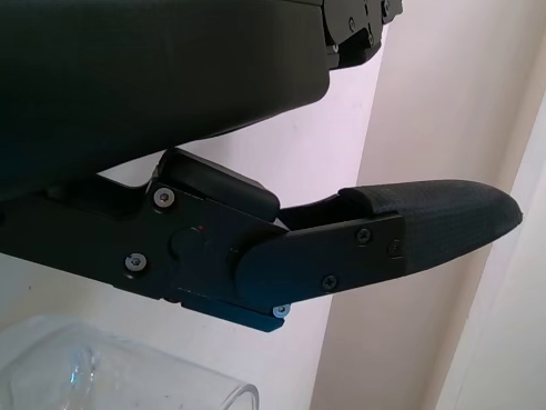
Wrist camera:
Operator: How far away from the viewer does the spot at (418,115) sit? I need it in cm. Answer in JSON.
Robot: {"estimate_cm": 64.0}
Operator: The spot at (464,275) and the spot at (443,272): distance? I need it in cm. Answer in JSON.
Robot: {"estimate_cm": 3.4}
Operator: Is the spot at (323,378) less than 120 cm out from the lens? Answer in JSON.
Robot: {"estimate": true}
